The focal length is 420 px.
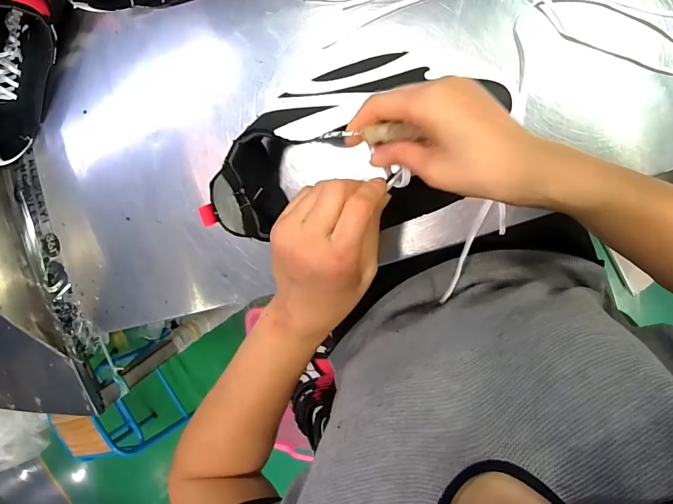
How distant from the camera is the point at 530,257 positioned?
1.339ft

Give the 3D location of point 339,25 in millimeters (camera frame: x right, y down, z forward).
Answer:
(3, -199, 328)

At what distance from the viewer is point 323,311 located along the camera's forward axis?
293 millimetres

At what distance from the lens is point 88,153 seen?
1.420ft

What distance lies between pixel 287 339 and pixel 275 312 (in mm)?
22

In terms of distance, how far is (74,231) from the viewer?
466mm

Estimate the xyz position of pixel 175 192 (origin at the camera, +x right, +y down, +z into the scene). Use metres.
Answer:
(-0.171, -0.060, 0.416)

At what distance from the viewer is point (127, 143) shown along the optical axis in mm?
412

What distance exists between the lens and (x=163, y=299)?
44.9 cm

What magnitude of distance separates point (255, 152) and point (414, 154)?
0.519ft

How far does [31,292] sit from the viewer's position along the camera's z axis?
466 millimetres

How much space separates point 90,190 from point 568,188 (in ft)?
1.625

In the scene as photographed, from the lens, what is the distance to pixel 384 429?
0.701ft

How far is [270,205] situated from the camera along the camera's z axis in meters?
0.345

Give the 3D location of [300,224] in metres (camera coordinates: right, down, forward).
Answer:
(-0.024, -0.019, 0.281)

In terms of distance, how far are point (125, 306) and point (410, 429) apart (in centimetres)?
39.6

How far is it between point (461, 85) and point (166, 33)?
32.7 centimetres
